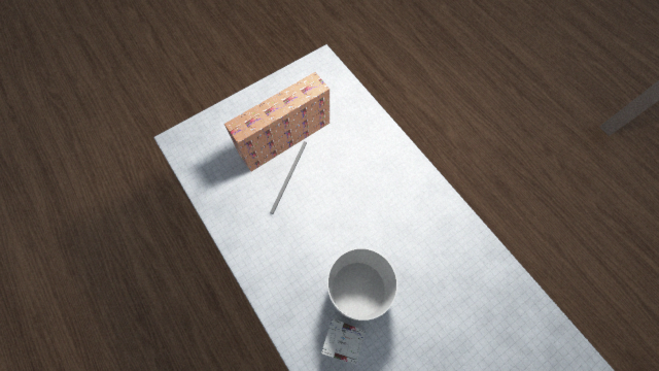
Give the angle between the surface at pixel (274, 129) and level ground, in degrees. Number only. 90
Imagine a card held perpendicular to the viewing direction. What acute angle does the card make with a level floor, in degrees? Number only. 22
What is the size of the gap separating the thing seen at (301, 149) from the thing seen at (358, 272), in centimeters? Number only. 20
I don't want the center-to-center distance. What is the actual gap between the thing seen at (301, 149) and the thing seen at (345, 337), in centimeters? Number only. 28
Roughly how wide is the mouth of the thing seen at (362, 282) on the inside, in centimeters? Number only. 13
